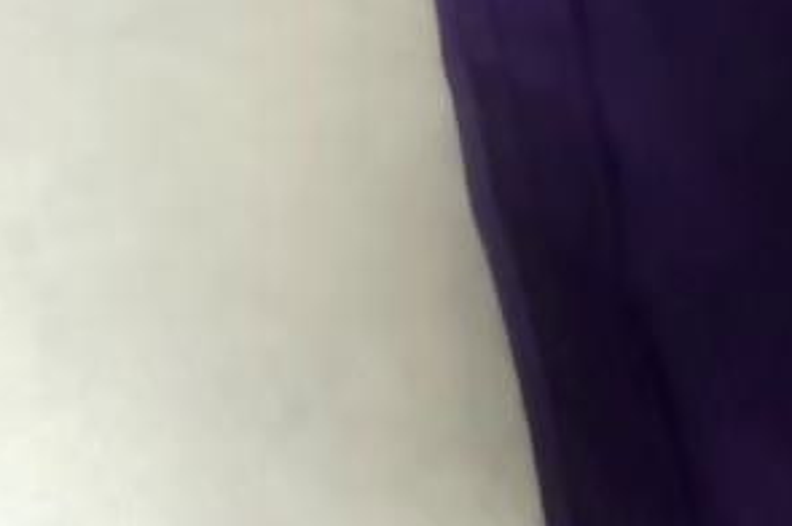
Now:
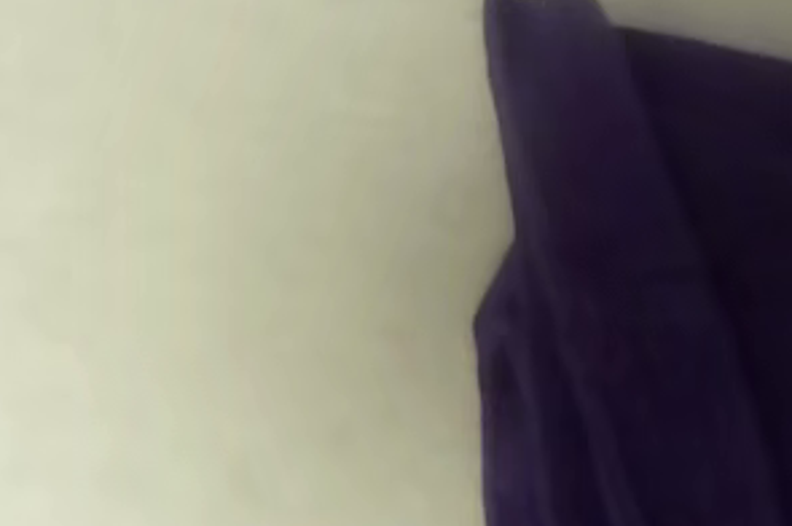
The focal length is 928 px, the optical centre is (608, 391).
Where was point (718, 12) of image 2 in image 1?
out of view
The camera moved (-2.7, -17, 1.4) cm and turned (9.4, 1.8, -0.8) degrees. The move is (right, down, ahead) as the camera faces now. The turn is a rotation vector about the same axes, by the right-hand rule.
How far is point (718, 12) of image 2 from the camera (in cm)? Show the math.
Same point in image 1: out of view, so can't triangulate
Depth ≈ 20.4 cm
